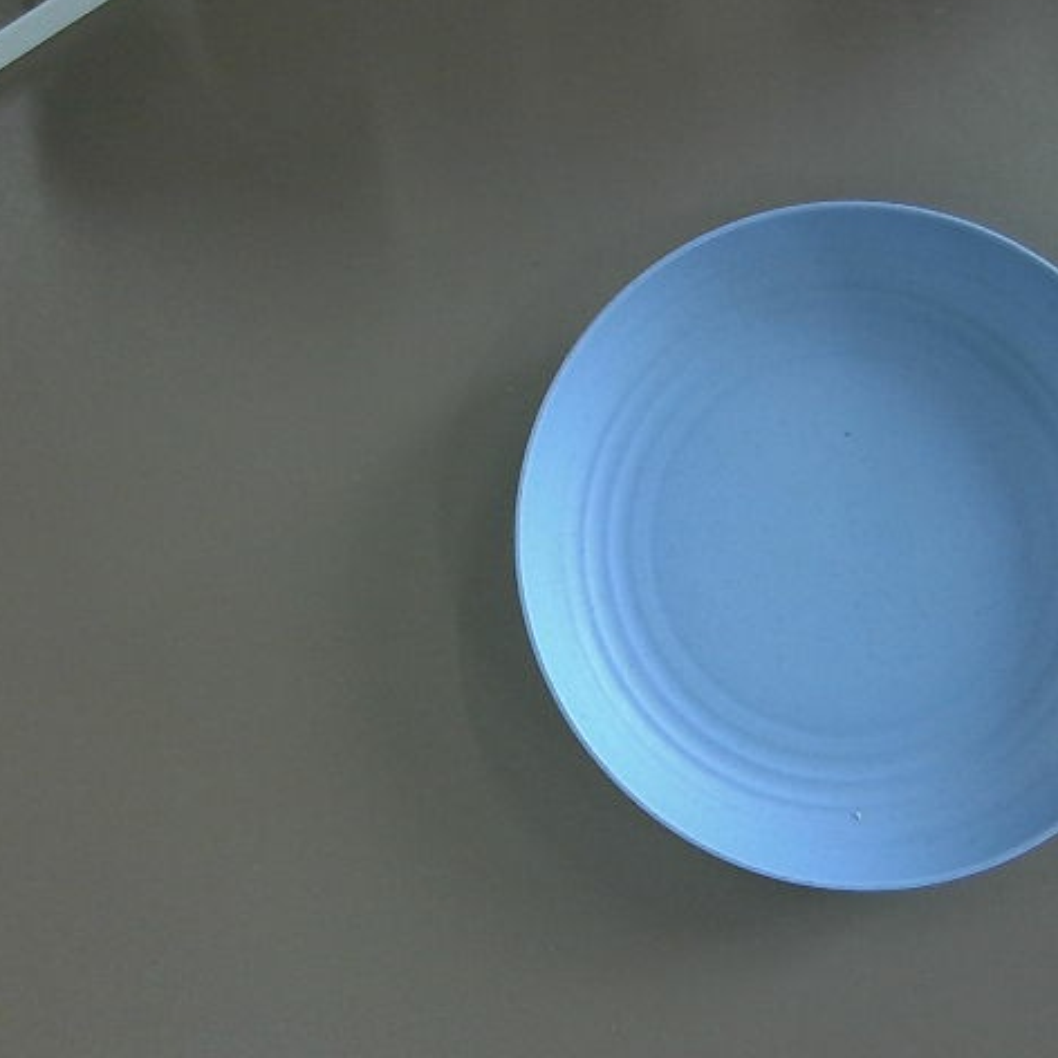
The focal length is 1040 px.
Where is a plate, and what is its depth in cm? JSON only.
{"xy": [861, 521], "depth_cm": 36.7}
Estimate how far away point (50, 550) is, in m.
0.365
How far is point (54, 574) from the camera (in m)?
0.364
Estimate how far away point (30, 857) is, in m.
0.353
